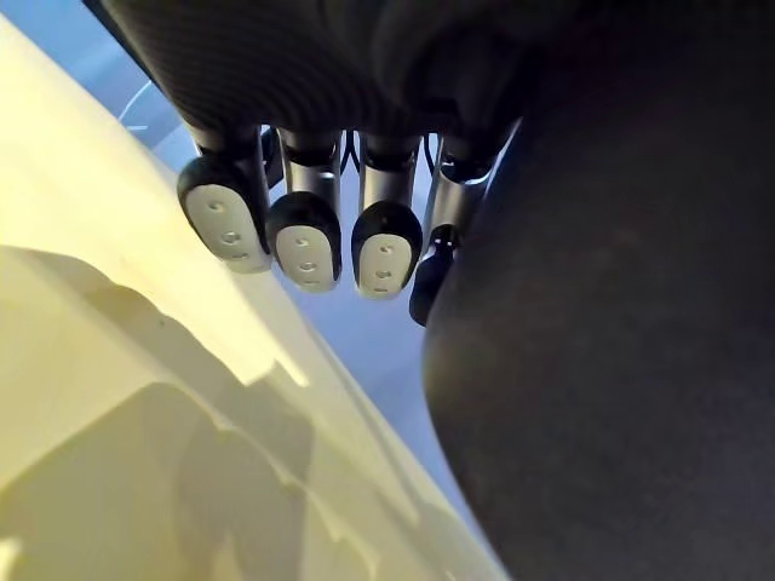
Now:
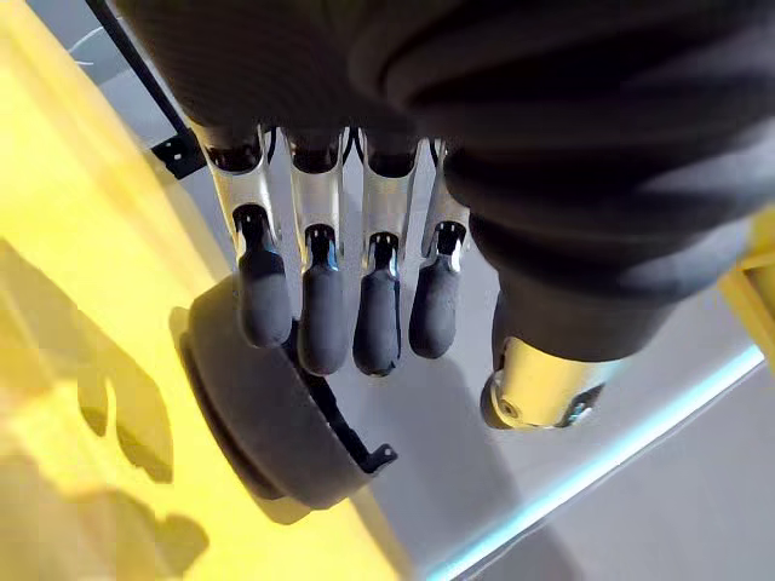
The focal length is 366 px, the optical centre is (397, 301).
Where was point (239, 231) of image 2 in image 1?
moved
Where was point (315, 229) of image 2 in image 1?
moved
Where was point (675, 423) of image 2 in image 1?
out of view
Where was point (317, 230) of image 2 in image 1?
moved
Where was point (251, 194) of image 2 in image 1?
moved
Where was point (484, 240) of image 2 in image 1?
on the gripper
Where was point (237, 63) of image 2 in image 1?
on the gripper
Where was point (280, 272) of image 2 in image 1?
moved
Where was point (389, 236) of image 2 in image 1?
moved
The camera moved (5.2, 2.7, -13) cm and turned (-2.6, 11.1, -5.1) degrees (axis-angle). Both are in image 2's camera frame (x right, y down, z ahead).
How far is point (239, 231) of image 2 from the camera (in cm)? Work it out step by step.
Match in image 1: it moved, so can't triangulate
Depth ~ 11.7 cm
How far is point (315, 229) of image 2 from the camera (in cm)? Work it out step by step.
Match in image 1: it moved, so can't triangulate
Depth ~ 12.6 cm
